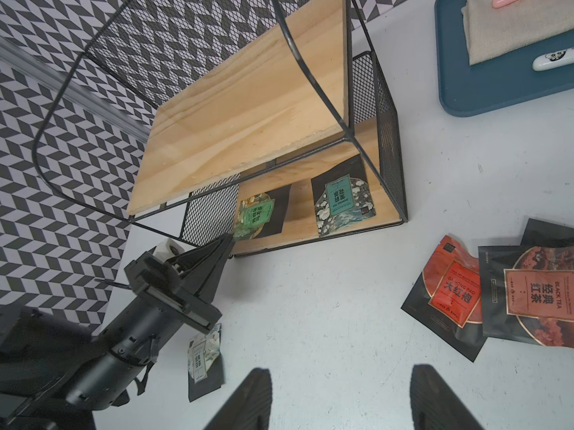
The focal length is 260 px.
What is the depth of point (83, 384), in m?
0.253
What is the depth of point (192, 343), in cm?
40.0
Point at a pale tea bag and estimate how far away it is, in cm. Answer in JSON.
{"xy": [203, 352], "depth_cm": 38.3}
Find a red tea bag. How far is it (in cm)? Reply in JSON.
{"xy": [450, 293], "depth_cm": 25.2}
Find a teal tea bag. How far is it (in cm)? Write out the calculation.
Location: (343, 200)
Edges: (333, 167), (347, 226)
Size in pixels = √((347 − 333)² + (226 − 167)²) = 61 px
Actual size ≈ 8.3 cm
Distance from the camera = focal length × actual size / size in pixels = 260 × 8.3 / 61 = 35.4 cm
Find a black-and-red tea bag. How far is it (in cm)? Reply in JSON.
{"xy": [547, 299], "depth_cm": 20.8}
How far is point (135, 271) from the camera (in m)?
0.284
